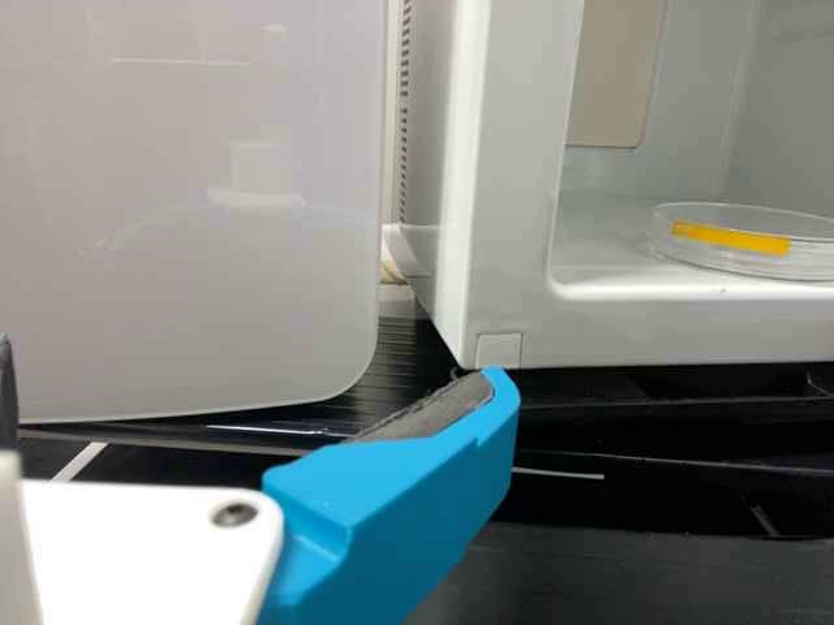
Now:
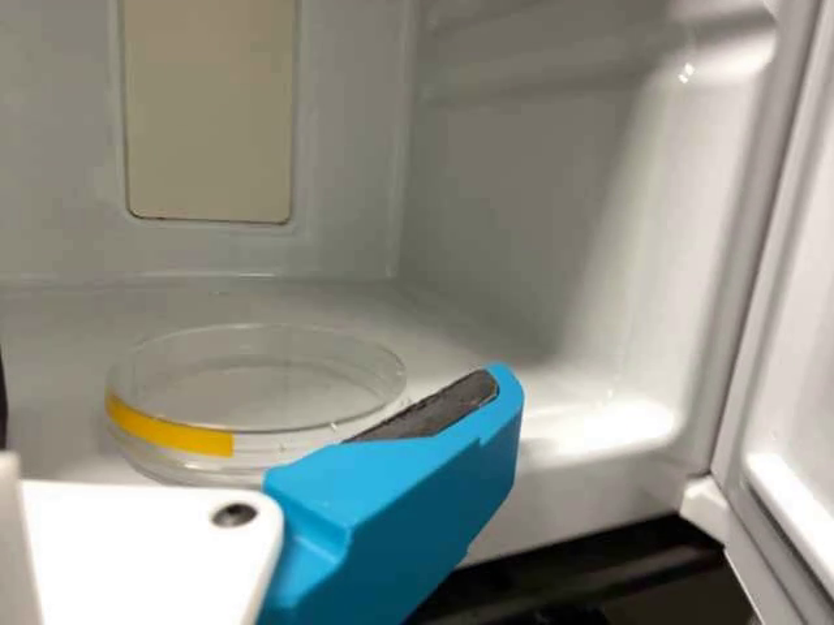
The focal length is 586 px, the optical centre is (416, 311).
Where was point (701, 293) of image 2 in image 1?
out of view
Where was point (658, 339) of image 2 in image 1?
out of view
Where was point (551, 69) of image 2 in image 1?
out of view
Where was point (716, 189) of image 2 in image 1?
out of view
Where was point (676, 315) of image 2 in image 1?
out of view
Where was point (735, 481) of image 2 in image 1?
out of view
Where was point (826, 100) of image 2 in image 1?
out of view
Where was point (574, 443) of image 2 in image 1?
out of view
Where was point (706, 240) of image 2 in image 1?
out of view
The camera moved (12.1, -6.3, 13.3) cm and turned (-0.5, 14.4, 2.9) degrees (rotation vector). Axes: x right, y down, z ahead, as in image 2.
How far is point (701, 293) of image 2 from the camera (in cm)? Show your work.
Match in image 1: out of view, so can't triangulate
Depth by eye ≈ 19.0 cm
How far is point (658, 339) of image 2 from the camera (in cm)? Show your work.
Match in image 1: out of view, so can't triangulate
Depth by eye ≈ 20.4 cm
